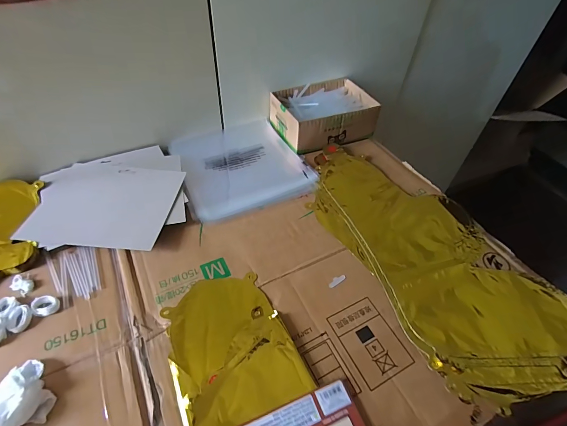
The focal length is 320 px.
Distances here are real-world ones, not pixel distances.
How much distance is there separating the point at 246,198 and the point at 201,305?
0.637 ft

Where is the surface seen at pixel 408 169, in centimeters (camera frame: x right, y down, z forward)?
(24.0, -8.2, 60.6)

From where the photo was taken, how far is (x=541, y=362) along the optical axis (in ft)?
1.24

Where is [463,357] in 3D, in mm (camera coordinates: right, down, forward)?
(214, 172, 377)

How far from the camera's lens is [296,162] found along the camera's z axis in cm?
58.4

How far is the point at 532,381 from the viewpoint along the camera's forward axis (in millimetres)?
366

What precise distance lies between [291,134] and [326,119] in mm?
68

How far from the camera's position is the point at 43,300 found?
384 millimetres

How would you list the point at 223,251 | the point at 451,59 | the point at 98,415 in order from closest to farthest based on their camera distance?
the point at 98,415
the point at 223,251
the point at 451,59

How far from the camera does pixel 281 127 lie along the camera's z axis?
0.63 meters

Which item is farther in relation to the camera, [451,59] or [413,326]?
[451,59]

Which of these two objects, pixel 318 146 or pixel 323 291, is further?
pixel 318 146

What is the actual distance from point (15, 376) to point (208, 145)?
44.8 cm

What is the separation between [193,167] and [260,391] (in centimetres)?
38.1

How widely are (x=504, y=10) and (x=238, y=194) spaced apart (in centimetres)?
105.8

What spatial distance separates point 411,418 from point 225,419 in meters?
0.19

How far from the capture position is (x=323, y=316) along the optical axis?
39.6cm

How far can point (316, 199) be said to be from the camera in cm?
53.1

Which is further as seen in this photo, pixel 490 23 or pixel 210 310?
pixel 490 23

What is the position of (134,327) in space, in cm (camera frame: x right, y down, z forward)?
(-17.7, 13.6, 37.5)

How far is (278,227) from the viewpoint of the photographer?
487mm

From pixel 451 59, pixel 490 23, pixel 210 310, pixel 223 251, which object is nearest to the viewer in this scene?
pixel 210 310

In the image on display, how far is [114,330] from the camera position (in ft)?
1.22
